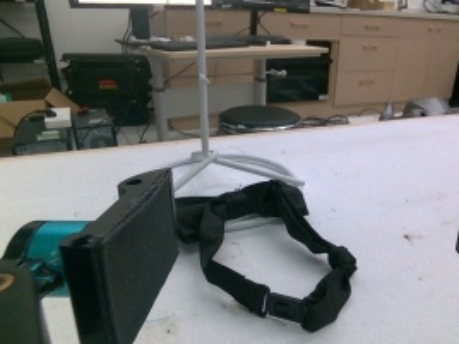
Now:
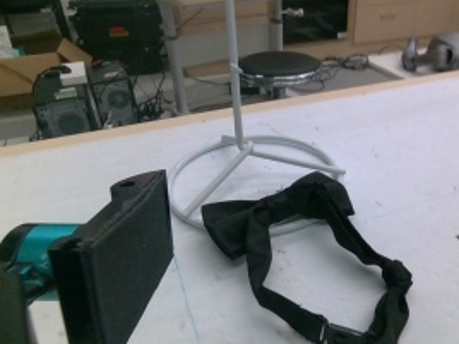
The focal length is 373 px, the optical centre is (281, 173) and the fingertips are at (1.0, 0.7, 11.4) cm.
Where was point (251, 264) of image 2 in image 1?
[203, 247]
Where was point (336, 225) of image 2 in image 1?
[290, 219]
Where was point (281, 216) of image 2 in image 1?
[238, 212]
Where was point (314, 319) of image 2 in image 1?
[257, 288]
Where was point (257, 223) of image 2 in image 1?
[213, 213]
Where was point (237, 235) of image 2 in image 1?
[192, 223]
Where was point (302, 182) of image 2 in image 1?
[260, 182]
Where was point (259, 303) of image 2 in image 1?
[207, 280]
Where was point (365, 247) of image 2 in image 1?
[314, 234]
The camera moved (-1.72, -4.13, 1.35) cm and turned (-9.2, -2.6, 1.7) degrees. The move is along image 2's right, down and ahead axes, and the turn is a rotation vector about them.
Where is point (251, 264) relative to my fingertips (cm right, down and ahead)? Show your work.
Match in image 1: (203, 247)
Lens distortion: small
With the camera's turn undone = (203, 247) rotated by (9.2, 2.6, -1.7) degrees = (223, 188)
Parallax in y = 188 - 264 = -76 px
Pixels from centre = 188 - 173 = 15 px
Depth = (focal length * move down - pixels from centre * move ahead) / parallax = (373 * (-4.13) - 15 * 1.35) / (-76) = (-1540.49 - 20.25) / (-76) = -1560.74 / (-76) = 20.5 cm
Right of the camera = (x - centre x) * depth / focal length = (251 - 281) * 20.5 / 373 = -1.6 cm
Down from the camera = (y - centre y) * depth / focal length = (264 - 173) * 20.5 / 373 = 5.0 cm
From the fingertips = (right, down, depth) - fingertips = (-1.6, 5.0, 20.5) - (1.0, 0.7, 11.4) = (-2.6, 4.3, 9.1) cm
Between the fingers? no
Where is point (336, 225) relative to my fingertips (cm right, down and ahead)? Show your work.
Match in image 1: (290, 219)
Lens distortion: small
With the camera's turn undone = (290, 219) rotated by (9.2, 2.6, -1.7) degrees = (307, 158)
Parallax in y = 158 - 225 = -67 px
Pixels from centre = 158 - 173 = -15 px
Depth = (focal length * move down - pixels from centre * move ahead) / parallax = (373 * (-4.13) - (-15) * 1.35) / (-67) = (-1540.49 - (-20.25)) / (-67) = -1520.24 / (-67) = 22.7 cm
Right of the camera = (x - centre x) * depth / focal length = (336 - 281) * 22.7 / 373 = 3.3 cm
Down from the camera = (y - centre y) * depth / focal length = (225 - 173) * 22.7 / 373 = 3.2 cm
From the fingertips = (right, down, depth) - fingertips = (3.3, 3.2, 22.7) - (1.0, 0.7, 11.4) = (2.3, 2.5, 11.3) cm
Between the fingers? no
